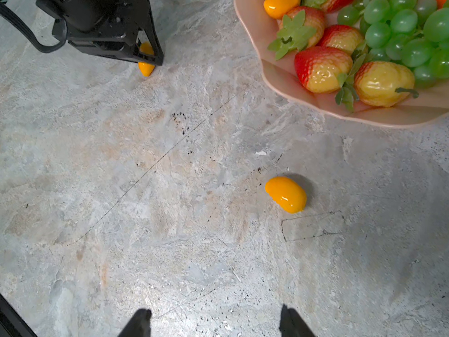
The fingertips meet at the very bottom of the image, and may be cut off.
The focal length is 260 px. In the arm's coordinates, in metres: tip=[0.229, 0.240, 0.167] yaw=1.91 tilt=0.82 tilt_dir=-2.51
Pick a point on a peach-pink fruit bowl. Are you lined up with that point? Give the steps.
Peach-pink fruit bowl: pixel (438, 103)
Spot straight below the gripper: (263, 289)
Offset right in the image ≈ 0.141 m
Offset up in the image ≈ 0.127 m
Image right, in the arm's axes = (cos(yaw), sin(yaw)) = (cos(1.91), sin(1.91)) = (-0.333, 0.943)
Image up, in the arm's axes = (-sin(yaw), cos(yaw)) = (-0.943, -0.333)
Move = offset right × image right + offset up × image up = 0.141 × (-0.333, 0.943) + 0.127 × (-0.943, -0.333) = (-0.167, 0.091) m
New position = tip + move = (0.229, 0.240) + (-0.167, 0.091) = (0.062, 0.331) m
Distance to move = √((-0.167)² + 0.091²) = 0.190 m
Lined up (within 0.02 m)? 0.190 ≥ 0.02, so no
